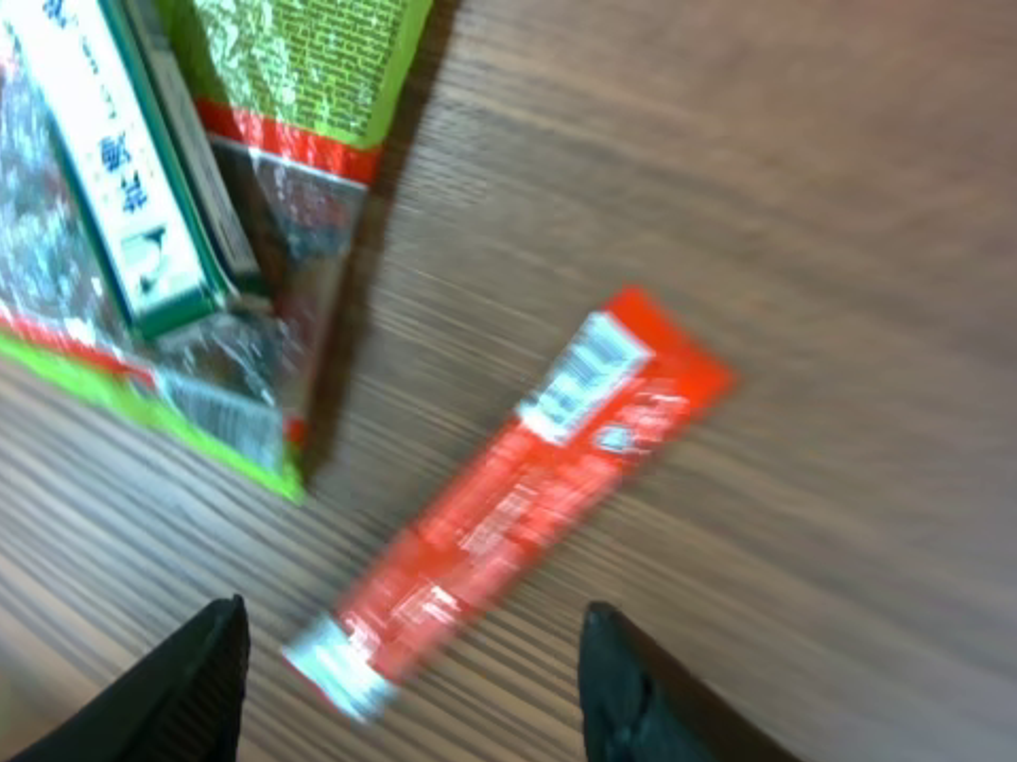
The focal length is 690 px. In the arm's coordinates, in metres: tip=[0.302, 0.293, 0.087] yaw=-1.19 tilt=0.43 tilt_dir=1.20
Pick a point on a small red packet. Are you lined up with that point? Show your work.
Small red packet: pixel (633, 381)
Spot straight below the gripper: (523, 468)
Error right in the picture ≈ 0.027 m
Error up in the picture ≈ 0.024 m
Picture right, in the arm's axes = (cos(yaw), sin(yaw)) = (cos(-1.19), sin(-1.19)) = (0.372, -0.928)
Picture up, in the arm's axes = (-sin(yaw), cos(yaw)) = (0.928, 0.372)
Move = error right · picture right + error up · picture up = 0.027 · (0.372, -0.928) + 0.024 · (0.928, 0.372) = (0.032, -0.016) m
Target = tip + move = (0.302, 0.293) + (0.032, -0.016) = (0.334, 0.277) m
Distance to move = √(0.032² + (-0.016)²) = 0.036 m
Lined up (within 0.02 m)? 0.036 ≥ 0.02, so no
